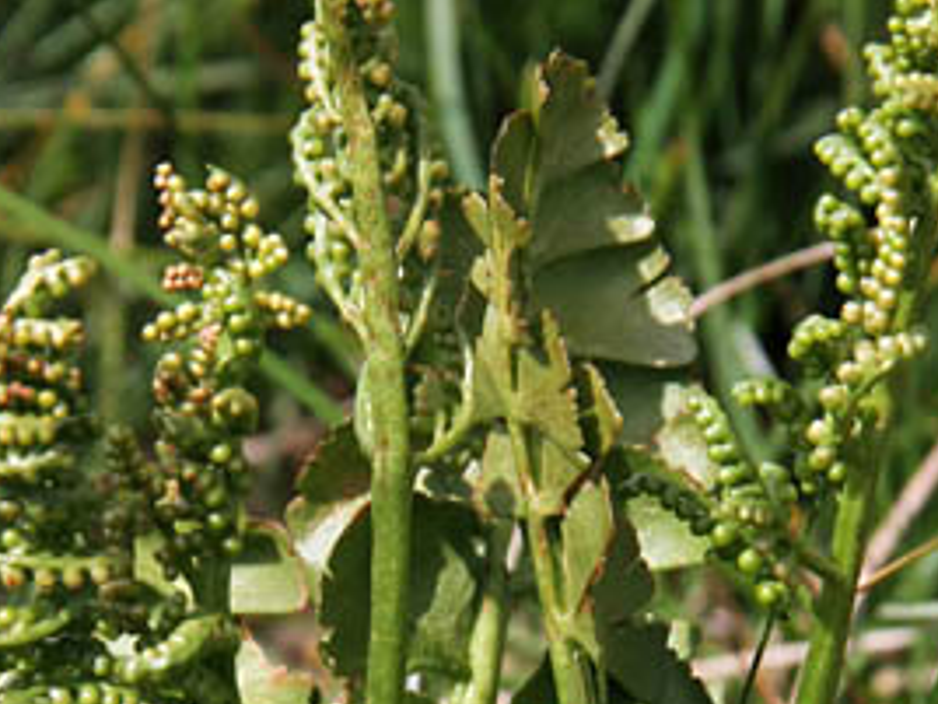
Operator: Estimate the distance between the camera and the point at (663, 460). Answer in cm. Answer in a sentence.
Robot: It's roughly 27.0 centimeters from the lens.
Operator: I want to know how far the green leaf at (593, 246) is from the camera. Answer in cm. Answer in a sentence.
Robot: The depth is 26.7 centimeters.
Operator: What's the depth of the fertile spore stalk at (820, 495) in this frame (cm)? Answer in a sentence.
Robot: I'd say 26.9 centimeters.
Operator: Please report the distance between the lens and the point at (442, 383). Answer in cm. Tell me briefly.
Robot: Close to 26.4 centimeters.
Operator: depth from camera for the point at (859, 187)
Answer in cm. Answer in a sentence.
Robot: I'd estimate 25.9 centimeters.
